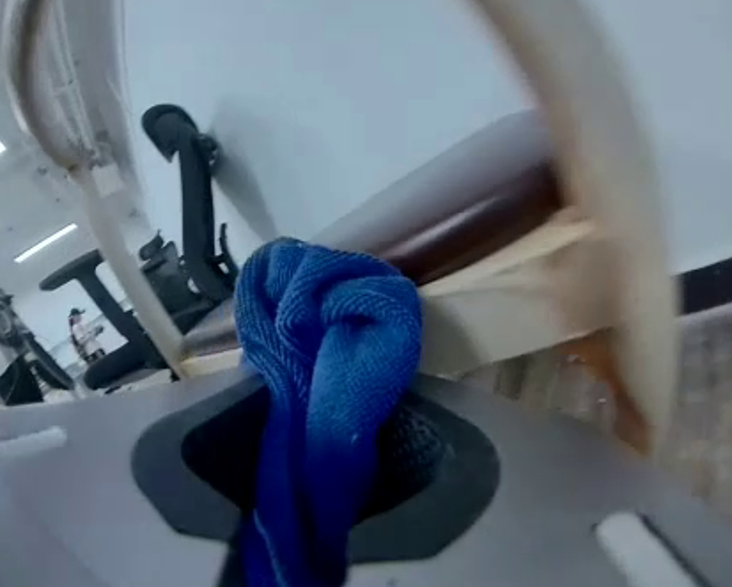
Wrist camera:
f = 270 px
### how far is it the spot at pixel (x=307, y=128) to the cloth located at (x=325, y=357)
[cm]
approx. 63.3 centimeters

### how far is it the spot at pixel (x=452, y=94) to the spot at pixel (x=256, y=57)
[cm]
approx. 53.1 centimeters

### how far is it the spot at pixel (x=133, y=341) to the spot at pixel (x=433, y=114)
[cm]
approx. 91.0 centimeters

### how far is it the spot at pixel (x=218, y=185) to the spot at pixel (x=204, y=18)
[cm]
approx. 70.3 centimeters

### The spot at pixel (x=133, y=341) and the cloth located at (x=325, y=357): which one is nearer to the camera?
the cloth located at (x=325, y=357)

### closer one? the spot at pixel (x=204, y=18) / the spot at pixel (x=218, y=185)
the spot at pixel (x=204, y=18)

